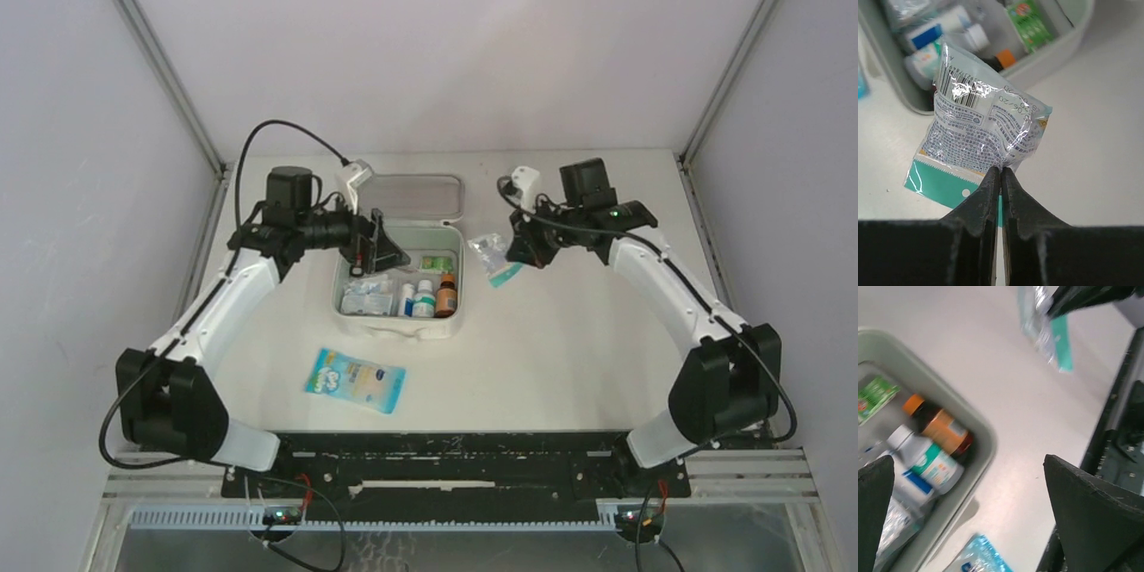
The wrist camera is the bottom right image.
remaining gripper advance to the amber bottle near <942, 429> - 13.1 cm.
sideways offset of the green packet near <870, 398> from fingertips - 12.7 cm to the left.
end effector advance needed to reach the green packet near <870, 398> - 15.9 cm.
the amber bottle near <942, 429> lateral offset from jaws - 3.6 cm to the left.
